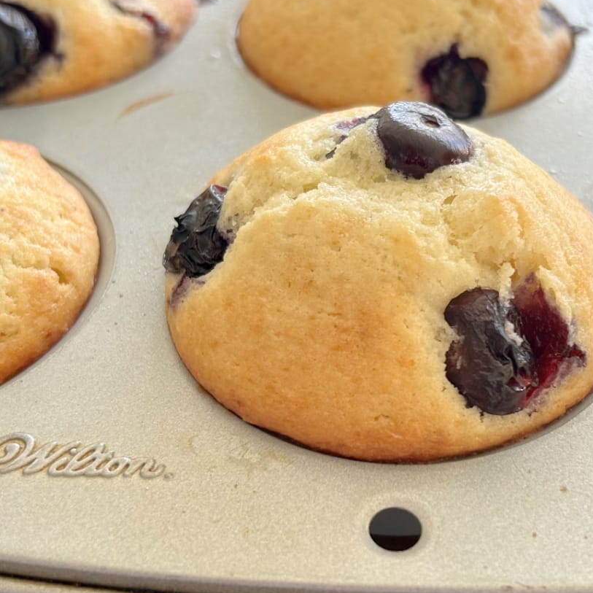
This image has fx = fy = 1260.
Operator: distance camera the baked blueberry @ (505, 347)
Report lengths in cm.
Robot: Roughly 18.3 cm
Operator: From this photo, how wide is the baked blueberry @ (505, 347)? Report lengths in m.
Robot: Roughly 0.018 m
